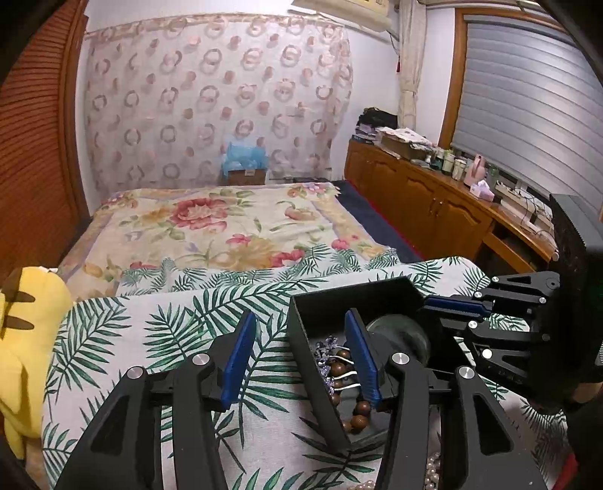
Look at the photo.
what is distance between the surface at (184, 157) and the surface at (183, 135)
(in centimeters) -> 18.8 centimeters
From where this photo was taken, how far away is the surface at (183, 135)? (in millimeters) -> 1485 millimeters
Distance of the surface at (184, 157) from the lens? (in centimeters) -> 159.4 centimeters
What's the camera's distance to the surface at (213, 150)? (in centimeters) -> 166.2 centimeters
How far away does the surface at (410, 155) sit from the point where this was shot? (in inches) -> 56.3 inches
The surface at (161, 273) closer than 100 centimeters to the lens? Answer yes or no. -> yes
